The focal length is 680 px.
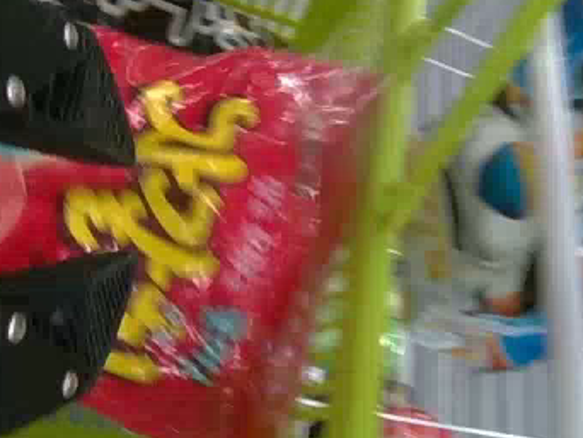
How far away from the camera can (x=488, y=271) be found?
0.421m

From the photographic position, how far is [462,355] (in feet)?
1.594

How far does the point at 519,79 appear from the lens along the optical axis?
44.4 centimetres

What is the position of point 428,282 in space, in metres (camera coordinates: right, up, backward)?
(0.096, -0.044, -0.463)

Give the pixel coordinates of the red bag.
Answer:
(222,212)

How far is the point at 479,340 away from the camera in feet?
1.464

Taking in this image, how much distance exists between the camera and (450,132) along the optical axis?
233mm

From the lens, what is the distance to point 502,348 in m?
0.440

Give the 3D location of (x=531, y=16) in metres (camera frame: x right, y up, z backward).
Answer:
(0.071, 0.060, -0.192)

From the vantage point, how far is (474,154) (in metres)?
0.449

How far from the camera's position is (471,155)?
17.76 inches
